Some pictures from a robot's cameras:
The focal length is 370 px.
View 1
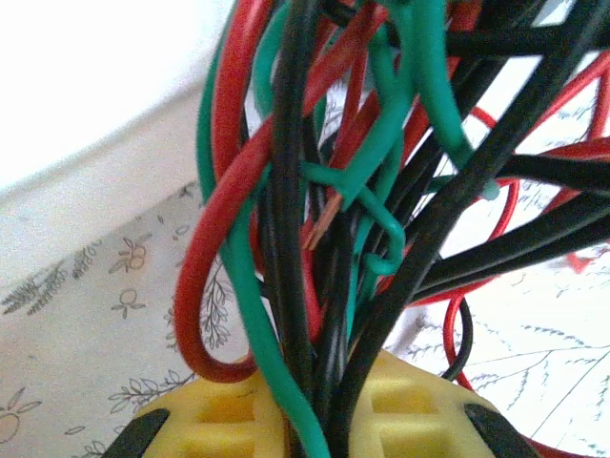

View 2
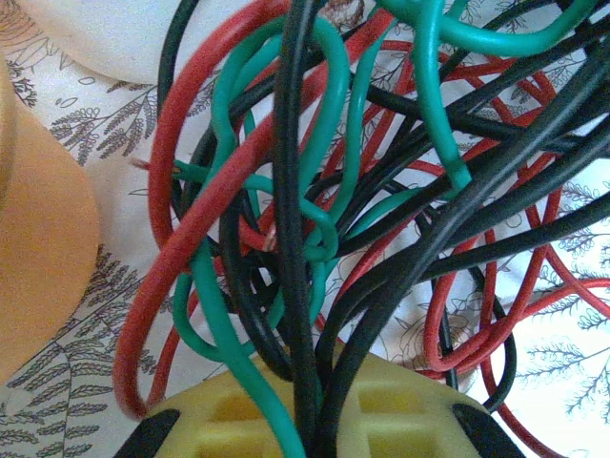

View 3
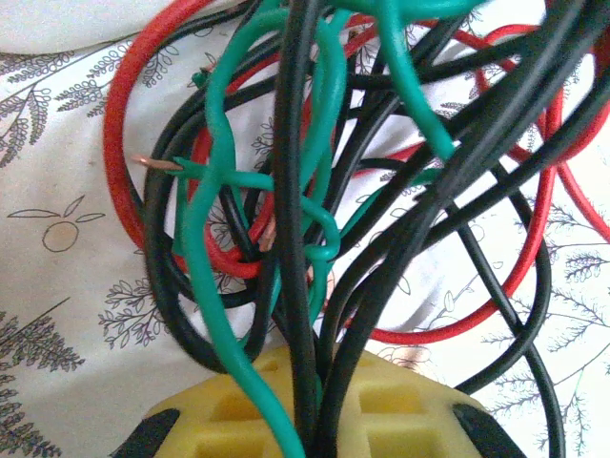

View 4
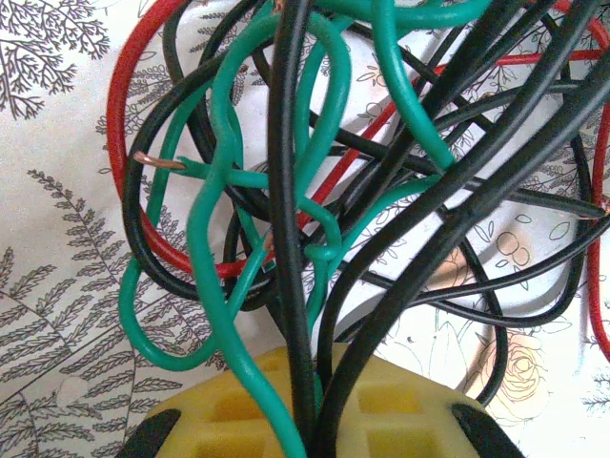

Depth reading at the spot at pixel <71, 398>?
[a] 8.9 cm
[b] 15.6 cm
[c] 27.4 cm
[a]

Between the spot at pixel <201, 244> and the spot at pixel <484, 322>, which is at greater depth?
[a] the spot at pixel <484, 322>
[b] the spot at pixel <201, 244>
[a]

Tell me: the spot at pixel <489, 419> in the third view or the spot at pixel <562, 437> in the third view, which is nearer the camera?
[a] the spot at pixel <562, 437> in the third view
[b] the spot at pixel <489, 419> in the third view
[b]

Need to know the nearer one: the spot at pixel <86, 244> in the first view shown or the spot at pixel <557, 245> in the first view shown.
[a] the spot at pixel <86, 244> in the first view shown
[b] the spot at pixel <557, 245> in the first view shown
[b]

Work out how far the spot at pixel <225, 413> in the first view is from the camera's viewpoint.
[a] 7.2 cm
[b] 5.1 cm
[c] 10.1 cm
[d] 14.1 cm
[a]

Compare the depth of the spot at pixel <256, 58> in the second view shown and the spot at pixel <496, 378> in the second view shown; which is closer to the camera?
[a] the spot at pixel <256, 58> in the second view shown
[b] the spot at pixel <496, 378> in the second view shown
[a]

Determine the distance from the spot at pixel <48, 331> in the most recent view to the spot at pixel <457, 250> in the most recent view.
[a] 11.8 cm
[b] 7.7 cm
[a]

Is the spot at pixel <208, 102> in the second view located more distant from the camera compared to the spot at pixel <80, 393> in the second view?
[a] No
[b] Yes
[b]

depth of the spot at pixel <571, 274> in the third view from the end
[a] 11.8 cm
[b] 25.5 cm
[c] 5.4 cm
[a]

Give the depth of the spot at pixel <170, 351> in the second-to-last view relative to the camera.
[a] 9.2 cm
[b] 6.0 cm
[a]

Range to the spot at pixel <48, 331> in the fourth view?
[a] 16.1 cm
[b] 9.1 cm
[b]

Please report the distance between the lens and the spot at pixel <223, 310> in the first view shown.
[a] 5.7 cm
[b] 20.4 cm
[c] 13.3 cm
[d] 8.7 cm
[c]

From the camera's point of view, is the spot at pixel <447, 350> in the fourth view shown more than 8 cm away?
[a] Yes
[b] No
[a]

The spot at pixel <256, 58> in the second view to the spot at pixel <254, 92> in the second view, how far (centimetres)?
0.5 cm.

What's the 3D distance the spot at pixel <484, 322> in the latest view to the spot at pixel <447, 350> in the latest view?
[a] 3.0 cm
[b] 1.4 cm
[b]

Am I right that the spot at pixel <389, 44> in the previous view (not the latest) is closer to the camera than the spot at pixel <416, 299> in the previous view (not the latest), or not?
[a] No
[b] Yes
[b]

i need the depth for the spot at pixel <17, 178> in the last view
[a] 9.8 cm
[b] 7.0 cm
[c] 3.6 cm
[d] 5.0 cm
[a]

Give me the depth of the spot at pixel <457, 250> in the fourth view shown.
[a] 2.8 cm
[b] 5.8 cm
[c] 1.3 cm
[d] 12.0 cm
[d]

